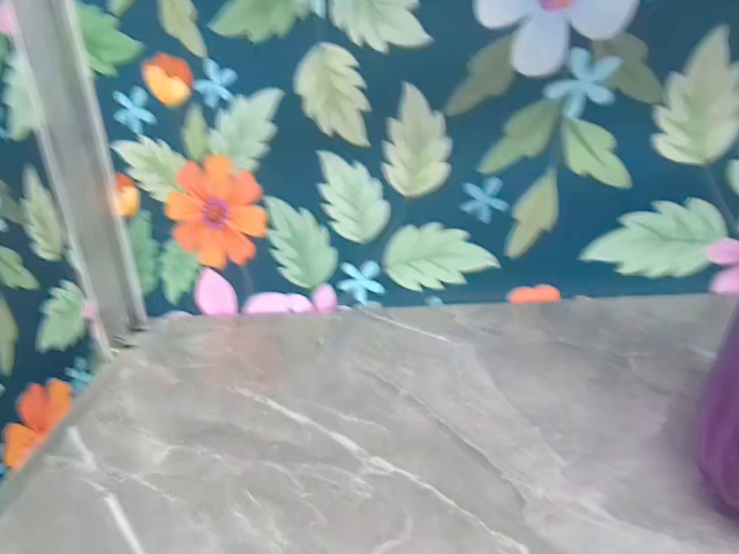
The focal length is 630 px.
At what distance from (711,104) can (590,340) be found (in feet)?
0.512

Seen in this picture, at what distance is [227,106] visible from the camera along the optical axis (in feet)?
1.644

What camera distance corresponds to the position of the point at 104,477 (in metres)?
0.328

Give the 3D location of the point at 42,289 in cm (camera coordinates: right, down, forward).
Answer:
(-26.4, 0.6, 47.1)

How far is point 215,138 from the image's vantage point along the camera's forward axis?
510 mm

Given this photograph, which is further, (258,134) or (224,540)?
(258,134)

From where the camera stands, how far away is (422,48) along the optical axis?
1.577ft

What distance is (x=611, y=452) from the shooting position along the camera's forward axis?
33.4cm

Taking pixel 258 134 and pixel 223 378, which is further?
pixel 258 134

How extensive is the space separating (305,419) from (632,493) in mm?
163

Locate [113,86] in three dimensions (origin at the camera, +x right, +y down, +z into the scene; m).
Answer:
(-0.207, -0.144, 0.502)

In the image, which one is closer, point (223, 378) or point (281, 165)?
point (223, 378)

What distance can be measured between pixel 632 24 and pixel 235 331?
0.306 metres

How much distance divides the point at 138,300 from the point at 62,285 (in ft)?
0.252

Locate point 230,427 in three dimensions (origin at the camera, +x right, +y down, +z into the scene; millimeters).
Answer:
(-84, 84, 367)

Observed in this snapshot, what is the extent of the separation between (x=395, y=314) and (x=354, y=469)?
0.574 ft

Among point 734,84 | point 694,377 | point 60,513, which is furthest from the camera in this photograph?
point 734,84

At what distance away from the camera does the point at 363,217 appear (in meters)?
0.520

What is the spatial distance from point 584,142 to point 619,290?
101mm

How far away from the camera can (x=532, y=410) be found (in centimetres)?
36.8

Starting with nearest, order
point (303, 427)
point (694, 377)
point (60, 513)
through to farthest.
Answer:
point (60, 513) → point (303, 427) → point (694, 377)

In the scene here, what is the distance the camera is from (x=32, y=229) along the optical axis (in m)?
0.468

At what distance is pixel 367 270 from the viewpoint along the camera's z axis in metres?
0.534
